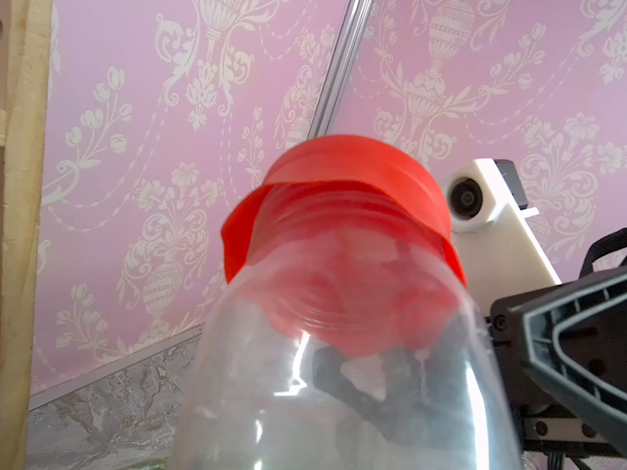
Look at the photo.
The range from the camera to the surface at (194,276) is 74cm.
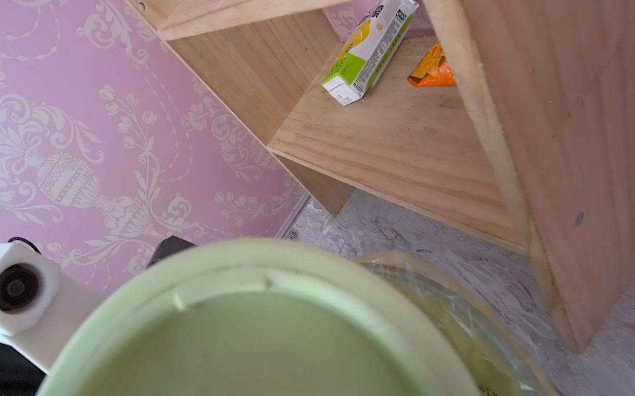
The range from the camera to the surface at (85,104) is 50cm.
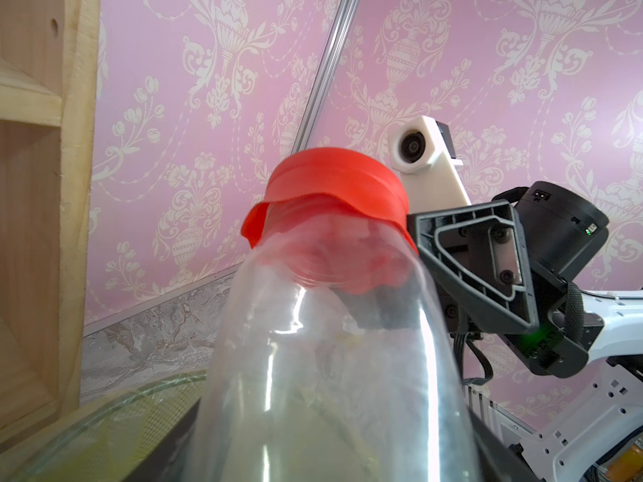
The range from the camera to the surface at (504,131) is 62cm.
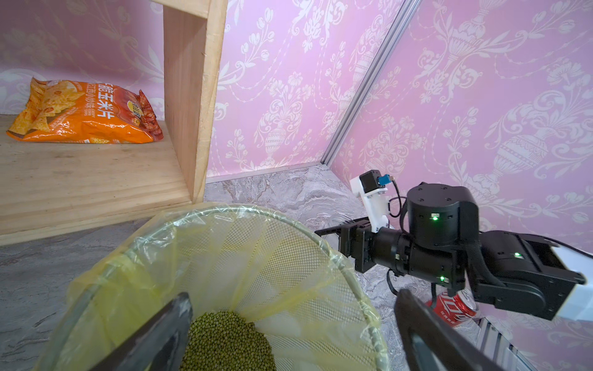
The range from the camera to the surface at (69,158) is 26cm.
